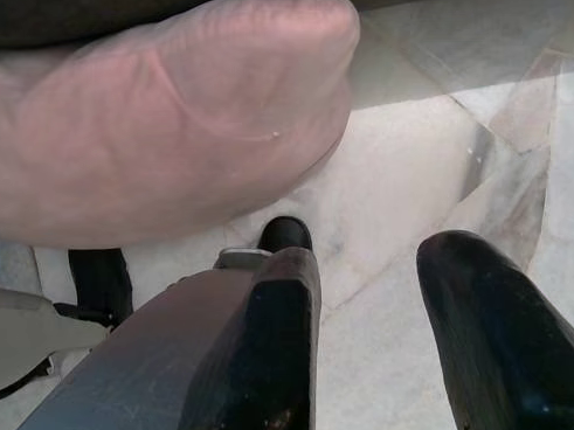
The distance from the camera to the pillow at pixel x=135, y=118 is 34.3 cm.
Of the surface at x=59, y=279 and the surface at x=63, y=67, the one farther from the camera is the surface at x=59, y=279.
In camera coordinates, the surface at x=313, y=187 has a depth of 63.0 cm.
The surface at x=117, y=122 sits 34.2 cm from the camera.
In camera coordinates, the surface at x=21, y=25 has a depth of 30.7 cm.
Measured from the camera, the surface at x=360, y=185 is 63.1 cm away.
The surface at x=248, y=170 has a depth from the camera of 39.0 cm.
